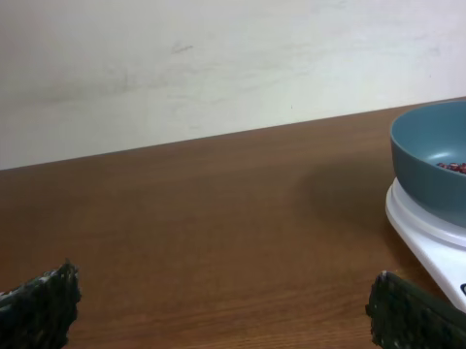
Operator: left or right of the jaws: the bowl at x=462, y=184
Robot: Right
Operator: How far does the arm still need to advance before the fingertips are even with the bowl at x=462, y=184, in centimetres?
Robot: Around 13.6 cm
